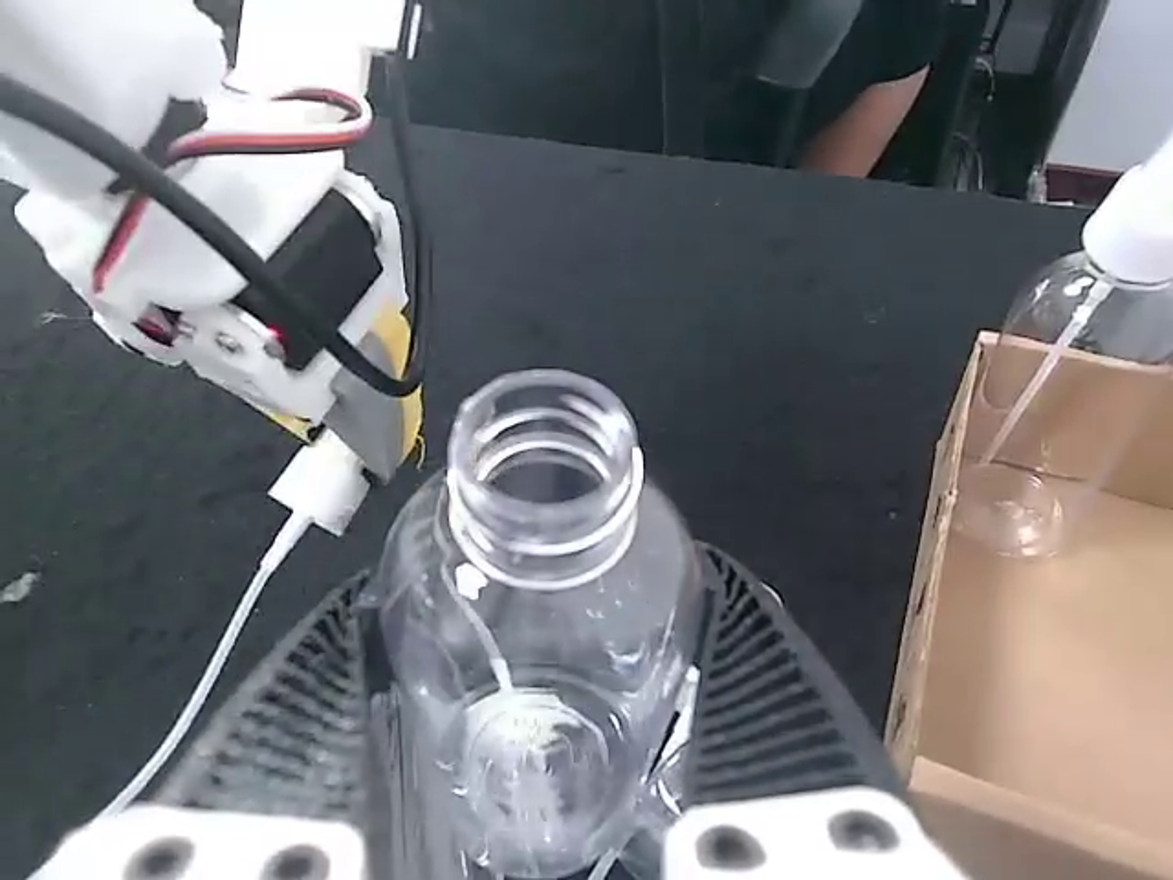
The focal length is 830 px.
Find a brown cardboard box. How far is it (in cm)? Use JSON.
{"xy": [1032, 710], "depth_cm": 21.7}
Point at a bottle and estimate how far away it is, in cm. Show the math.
Location: (1102, 301)
Edges: (1016, 303), (1157, 395)
Size in pixels = sqrt((1157 - 1016)^2 + (395 - 303)^2) = 168 px
Physical size: about 4.0 cm
Depth = focal length * physical size / size in pixels = 830 * 4.0 / 168 = 19.8 cm
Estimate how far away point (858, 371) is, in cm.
29.6
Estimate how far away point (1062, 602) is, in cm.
23.5
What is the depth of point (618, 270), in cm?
33.9
